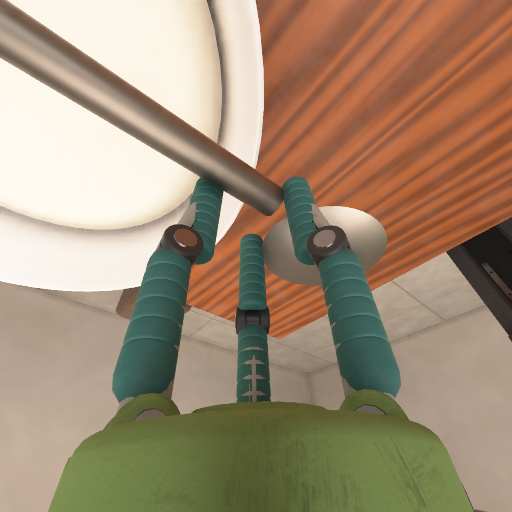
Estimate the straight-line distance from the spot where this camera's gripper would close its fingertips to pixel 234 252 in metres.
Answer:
0.37

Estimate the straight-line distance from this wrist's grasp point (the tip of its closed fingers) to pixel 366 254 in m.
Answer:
0.07

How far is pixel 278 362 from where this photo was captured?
2816 millimetres

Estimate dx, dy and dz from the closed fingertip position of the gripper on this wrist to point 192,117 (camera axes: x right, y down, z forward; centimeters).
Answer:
(-6.0, -11.8, 12.0)

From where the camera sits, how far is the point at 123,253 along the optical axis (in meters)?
0.35

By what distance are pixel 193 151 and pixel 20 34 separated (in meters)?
0.06

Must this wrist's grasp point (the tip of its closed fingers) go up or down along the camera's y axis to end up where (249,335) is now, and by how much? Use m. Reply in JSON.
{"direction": "down", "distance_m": 0.053}

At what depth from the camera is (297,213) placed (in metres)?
0.10

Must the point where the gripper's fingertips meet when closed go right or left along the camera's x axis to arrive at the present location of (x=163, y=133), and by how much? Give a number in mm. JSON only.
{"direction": "left", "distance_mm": 33}

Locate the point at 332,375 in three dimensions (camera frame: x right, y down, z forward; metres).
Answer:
(0.844, 1.318, 2.812)

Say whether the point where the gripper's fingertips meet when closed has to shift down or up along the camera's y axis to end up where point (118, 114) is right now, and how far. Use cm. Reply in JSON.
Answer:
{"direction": "up", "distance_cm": 3.3}

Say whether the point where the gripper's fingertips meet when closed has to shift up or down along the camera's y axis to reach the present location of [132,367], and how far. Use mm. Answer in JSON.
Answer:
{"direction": "down", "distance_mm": 42}

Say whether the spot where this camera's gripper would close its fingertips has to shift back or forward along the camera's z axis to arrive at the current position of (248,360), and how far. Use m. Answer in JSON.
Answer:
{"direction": "back", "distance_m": 0.022}

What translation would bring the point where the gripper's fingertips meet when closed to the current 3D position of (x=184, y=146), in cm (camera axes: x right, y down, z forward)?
(-2.6, -2.5, -2.9)

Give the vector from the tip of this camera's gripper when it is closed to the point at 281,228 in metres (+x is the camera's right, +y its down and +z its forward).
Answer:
(0.015, 0.003, 0.001)

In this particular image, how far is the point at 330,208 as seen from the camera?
0.12 metres

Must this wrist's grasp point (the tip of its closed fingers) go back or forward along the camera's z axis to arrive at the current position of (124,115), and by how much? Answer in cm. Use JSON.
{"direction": "back", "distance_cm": 3.8}

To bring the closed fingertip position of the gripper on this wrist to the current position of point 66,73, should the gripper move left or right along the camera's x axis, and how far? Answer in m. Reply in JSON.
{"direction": "left", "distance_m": 0.059}
